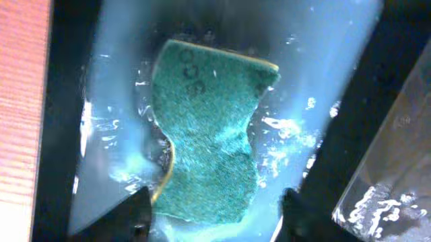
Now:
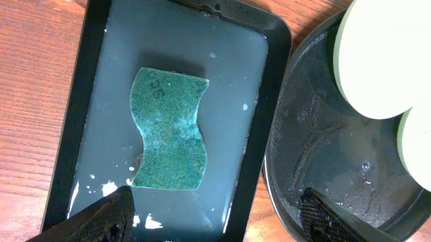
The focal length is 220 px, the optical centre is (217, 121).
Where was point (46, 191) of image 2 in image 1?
hidden
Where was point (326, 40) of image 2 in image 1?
out of view
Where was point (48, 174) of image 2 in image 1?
hidden
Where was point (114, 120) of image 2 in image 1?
[128, 118]
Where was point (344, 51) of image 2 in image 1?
out of view
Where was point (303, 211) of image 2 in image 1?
on the gripper
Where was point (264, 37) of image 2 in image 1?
out of view
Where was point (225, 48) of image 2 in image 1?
[309, 9]
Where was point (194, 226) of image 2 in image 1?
out of view
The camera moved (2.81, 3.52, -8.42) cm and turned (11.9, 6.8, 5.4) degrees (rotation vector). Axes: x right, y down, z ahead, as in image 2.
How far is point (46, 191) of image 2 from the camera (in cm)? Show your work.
In image 1: hidden, so can't triangulate
Depth by eye: about 21.3 cm
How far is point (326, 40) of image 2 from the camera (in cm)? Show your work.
In image 1: out of view, so can't triangulate
Depth by eye: about 27.6 cm
